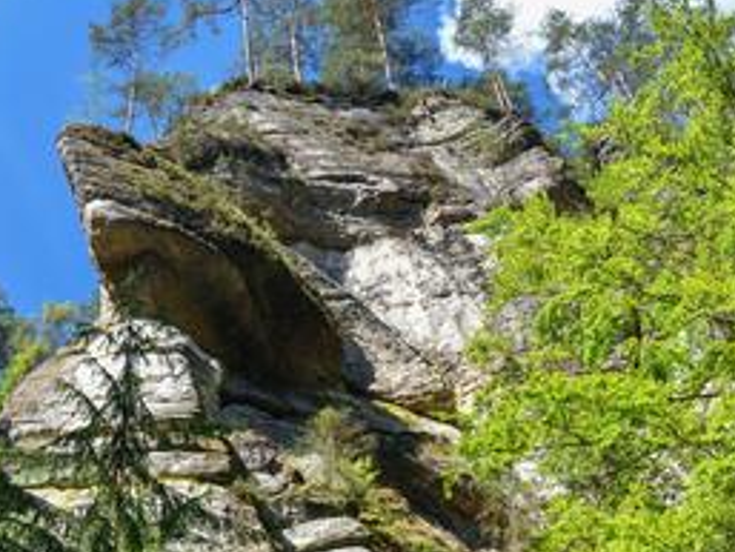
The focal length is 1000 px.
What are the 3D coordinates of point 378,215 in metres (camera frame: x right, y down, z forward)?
(0.36, -1.74, 30.63)

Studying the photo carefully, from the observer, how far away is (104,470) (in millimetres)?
8847

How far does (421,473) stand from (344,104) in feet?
61.6

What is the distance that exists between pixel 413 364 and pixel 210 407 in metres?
8.57

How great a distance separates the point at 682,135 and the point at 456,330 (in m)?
16.5

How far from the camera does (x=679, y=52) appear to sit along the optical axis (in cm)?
1174

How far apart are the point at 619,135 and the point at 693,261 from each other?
7.57ft

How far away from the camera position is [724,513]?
24.3 feet

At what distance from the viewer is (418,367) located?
1022 inches

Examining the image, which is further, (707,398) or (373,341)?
(373,341)

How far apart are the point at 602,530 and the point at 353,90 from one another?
106ft

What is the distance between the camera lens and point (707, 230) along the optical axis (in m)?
10.4

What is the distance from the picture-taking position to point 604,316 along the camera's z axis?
9.72 metres

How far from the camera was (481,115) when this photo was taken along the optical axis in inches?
1428

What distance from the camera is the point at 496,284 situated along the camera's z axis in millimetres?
11428

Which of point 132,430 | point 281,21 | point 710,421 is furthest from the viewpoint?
point 281,21

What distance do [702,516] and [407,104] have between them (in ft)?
103

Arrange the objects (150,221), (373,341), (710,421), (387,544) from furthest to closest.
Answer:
(373,341), (150,221), (387,544), (710,421)

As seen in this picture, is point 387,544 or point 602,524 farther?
point 387,544

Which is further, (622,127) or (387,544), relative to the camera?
(387,544)

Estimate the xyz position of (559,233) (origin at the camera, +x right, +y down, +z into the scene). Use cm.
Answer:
(198, -42, 1042)

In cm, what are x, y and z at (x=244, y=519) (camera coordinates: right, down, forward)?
(-187, 372, 1494)

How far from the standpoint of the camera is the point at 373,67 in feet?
146
